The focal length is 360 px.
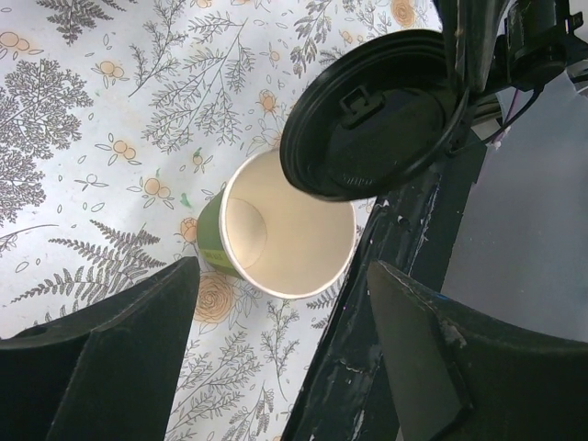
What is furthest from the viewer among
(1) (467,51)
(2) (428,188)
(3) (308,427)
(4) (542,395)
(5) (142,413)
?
(2) (428,188)

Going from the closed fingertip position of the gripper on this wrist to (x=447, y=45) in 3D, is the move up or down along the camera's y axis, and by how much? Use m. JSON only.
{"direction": "up", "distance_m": 0.079}

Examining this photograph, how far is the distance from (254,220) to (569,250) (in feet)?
1.863

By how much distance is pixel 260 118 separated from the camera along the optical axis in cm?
32.8

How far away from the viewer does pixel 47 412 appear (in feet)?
0.198

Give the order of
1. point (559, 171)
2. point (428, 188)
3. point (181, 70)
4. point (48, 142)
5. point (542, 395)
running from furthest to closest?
point (559, 171)
point (428, 188)
point (181, 70)
point (48, 142)
point (542, 395)

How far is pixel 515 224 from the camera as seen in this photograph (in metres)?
0.517

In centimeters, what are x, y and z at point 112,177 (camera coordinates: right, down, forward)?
(-12.8, -3.4, 26.4)

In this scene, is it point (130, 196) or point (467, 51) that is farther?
point (130, 196)

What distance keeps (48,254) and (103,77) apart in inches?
5.32

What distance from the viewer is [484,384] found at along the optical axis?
0.064m

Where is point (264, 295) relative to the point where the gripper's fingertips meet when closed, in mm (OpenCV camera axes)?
(-18, 44, 164)

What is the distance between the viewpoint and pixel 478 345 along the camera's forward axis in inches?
2.63

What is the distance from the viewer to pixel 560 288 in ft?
1.855

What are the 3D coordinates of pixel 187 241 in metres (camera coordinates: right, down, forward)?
(-0.079, 0.014, 0.286)

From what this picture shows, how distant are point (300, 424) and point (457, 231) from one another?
29.4cm

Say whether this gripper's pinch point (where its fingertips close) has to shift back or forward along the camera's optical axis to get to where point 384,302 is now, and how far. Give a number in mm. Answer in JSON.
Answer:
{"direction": "back", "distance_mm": 20}

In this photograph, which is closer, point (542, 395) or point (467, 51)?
point (542, 395)

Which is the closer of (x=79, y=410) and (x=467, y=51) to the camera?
(x=79, y=410)

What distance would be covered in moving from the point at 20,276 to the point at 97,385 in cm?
20.9

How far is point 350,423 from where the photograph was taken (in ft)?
1.134

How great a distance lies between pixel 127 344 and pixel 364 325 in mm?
314

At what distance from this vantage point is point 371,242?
1.256ft

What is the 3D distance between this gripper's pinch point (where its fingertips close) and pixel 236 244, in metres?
0.161

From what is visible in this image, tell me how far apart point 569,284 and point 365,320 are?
433 mm

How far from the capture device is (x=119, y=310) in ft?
0.292

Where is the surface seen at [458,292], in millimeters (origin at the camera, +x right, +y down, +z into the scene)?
(211, 84, 440)
